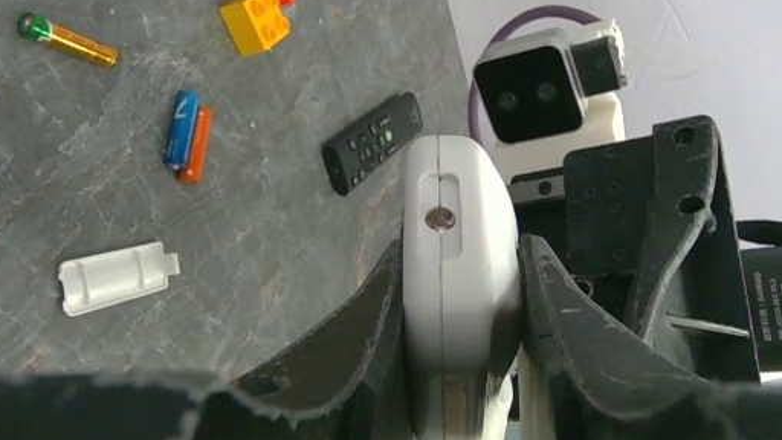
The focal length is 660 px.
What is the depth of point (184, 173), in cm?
34.7
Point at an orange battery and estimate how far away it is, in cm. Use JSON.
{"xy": [193, 170], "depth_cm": 34.8}
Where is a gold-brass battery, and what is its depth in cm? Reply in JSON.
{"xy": [35, 26], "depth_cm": 27.5}
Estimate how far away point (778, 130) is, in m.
0.744
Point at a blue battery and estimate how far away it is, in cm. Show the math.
Pixel: (184, 103)
Opposite edges: (174, 169), (190, 91)
Apparent size = √((190 − 174)² + (169 − 91)²) = 80 px
True size ≈ 4.3 cm
Distance from the camera = focal length × true size / apparent size = 660 × 4.3 / 80 = 35.5 cm
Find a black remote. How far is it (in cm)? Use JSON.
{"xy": [382, 132], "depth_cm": 54.2}
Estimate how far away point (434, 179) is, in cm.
11.9
